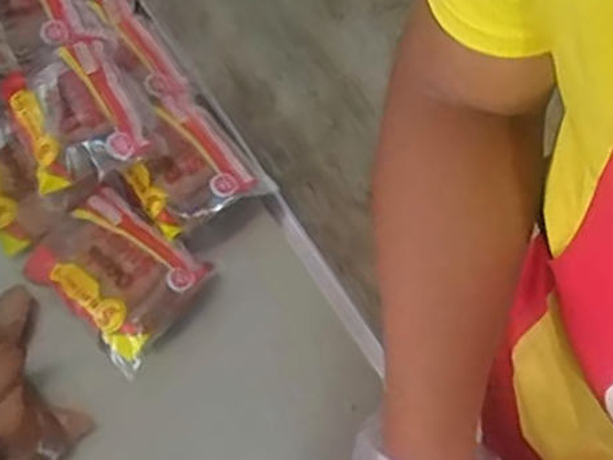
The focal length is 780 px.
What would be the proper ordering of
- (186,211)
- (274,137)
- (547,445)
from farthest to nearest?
(274,137)
(186,211)
(547,445)

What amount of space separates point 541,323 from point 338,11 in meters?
1.375

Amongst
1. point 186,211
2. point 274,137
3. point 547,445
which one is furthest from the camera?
point 274,137

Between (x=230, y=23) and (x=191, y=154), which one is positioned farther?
(x=230, y=23)

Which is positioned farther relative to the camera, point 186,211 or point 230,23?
point 230,23

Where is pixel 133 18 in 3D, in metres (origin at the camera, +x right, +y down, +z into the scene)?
(-0.168, -0.207, 0.772)

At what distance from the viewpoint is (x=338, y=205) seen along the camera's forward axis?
1.653 m

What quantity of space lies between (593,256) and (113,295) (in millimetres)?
422

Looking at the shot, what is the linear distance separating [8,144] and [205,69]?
3.585ft

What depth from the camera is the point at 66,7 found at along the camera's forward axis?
74.2 cm

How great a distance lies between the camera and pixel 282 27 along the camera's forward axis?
1.831 m

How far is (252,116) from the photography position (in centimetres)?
175.1

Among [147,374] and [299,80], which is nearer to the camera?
[147,374]

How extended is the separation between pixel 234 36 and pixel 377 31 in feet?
1.108

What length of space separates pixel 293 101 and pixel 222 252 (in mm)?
1089

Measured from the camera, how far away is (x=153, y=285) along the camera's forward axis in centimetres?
66.6

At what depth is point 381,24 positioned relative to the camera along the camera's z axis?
170.7 cm

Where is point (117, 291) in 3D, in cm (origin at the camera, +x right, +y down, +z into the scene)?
(-15.9, 5.1, 66.7)

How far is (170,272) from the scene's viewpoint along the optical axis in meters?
0.674

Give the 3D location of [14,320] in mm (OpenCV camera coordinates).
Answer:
(-254, 79, 692)

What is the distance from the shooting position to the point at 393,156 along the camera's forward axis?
488 mm

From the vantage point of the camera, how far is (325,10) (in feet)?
6.088

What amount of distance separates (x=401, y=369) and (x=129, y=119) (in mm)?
348
